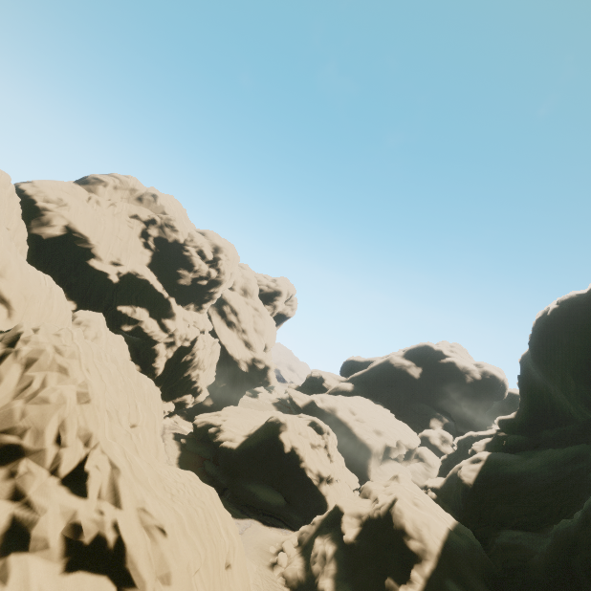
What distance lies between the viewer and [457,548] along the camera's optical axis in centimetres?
2645

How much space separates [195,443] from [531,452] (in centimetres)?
4814

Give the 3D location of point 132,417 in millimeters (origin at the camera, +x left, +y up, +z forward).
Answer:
(14240, -10649, 26472)

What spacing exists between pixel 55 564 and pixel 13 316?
79.0 ft

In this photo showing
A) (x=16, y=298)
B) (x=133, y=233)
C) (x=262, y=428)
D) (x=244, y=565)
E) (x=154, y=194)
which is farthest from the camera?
(x=154, y=194)

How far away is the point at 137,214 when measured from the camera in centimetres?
5980

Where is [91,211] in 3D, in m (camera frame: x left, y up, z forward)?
(33.33, 13.59, 49.92)

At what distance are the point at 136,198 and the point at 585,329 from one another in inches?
3016

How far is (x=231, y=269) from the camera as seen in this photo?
70.2 metres

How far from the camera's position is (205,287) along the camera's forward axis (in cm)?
6335

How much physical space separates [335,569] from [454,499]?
21975mm

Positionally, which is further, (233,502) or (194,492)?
(233,502)

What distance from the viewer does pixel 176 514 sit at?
13.0 meters

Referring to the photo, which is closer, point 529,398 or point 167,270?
point 529,398

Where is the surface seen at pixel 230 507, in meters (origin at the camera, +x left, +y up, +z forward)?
(7.96, -26.01, 37.15)

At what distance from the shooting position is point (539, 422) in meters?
45.0

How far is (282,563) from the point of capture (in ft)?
96.4

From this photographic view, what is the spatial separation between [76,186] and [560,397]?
273 feet

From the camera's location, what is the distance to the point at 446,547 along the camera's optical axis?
26.2 metres

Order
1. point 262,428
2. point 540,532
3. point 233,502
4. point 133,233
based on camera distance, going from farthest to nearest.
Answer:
point 133,233 > point 262,428 > point 233,502 > point 540,532

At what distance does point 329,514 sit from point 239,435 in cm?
1715

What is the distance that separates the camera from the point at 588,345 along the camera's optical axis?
123 feet

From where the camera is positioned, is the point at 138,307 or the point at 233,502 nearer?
the point at 233,502
